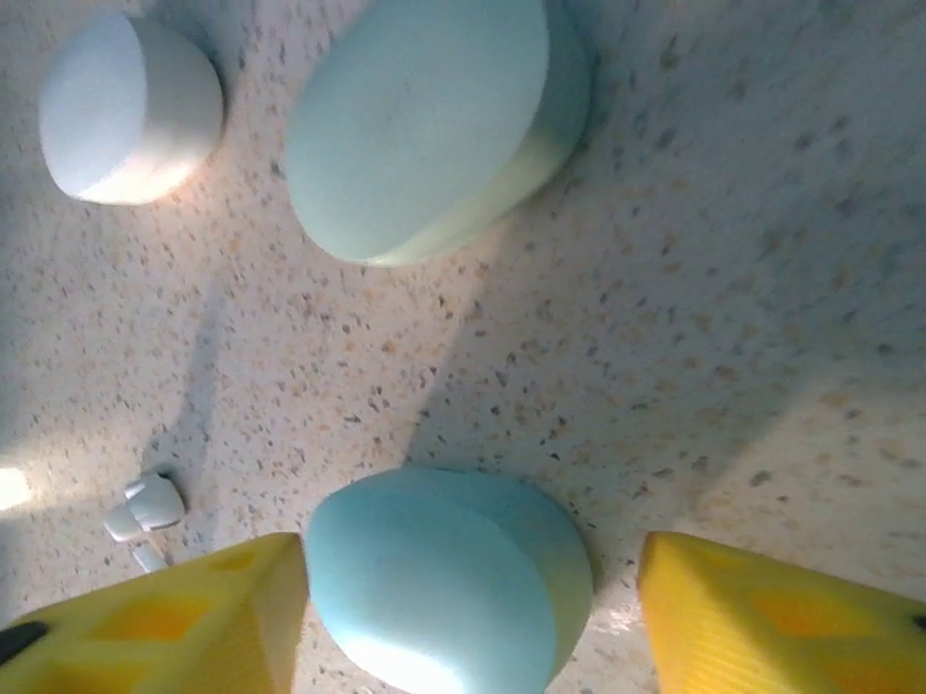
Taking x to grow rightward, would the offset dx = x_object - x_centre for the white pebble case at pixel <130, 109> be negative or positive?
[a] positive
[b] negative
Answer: [b]
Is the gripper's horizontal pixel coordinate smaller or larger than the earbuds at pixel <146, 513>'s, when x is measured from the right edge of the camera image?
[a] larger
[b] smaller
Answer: [b]
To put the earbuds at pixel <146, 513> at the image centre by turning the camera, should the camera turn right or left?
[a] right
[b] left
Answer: [b]
